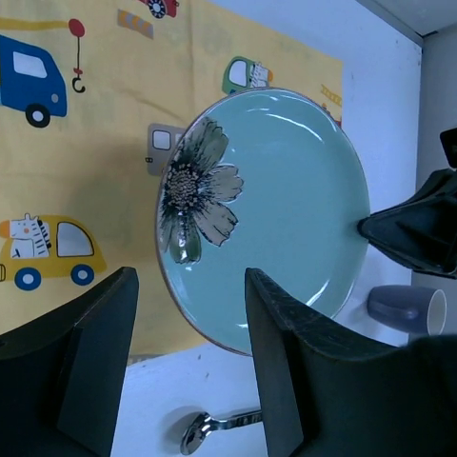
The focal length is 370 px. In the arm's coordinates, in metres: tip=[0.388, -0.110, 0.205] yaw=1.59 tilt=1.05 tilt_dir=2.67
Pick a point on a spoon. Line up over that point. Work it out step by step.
Spoon: at (201, 433)
Spot straight below the gripper: (45, 250)
Offset right in the image ≈ 0.152 m
Offset up in the image ≈ -0.202 m
Image right, in the arm's axes = (cos(yaw), sin(yaw)) = (cos(1.59), sin(1.59)) = (-0.019, 1.000)
Image up, in the arm's axes = (-sin(yaw), cos(yaw)) = (-1.000, -0.019)
Move = offset right × image right + offset up × image up = 0.152 × (-0.019, 1.000) + (-0.202) × (-1.000, -0.019) = (0.199, 0.156) m
Goal = tip + move = (0.388, -0.110) + (0.199, 0.156) = (0.587, 0.046) m
Length of the move = √(0.199² + 0.156²) = 0.253 m
Lined up to begin with (within 0.02 m)? 0.253 ≥ 0.02, so no
